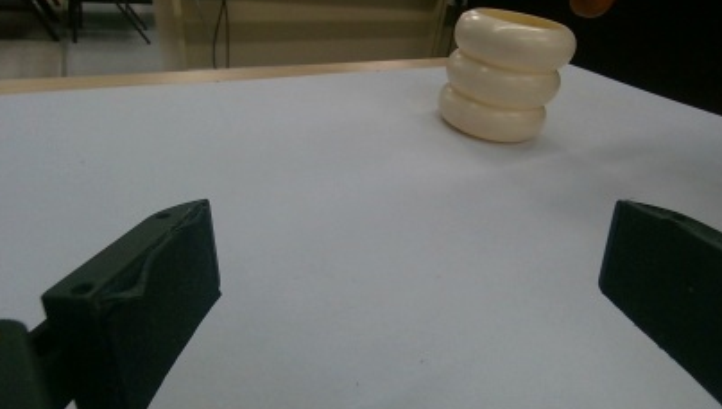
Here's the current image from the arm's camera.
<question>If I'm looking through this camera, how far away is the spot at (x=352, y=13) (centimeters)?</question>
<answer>Around 166.0cm</answer>
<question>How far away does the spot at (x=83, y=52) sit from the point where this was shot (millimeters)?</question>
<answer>Around 2453mm</answer>
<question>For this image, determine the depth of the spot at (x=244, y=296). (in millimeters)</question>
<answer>Around 184mm</answer>
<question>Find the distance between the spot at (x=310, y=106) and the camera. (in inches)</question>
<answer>Around 14.9in</answer>
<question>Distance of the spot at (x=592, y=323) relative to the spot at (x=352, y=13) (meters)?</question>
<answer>Around 1.713m</answer>
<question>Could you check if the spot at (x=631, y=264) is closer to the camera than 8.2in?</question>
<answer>Yes</answer>
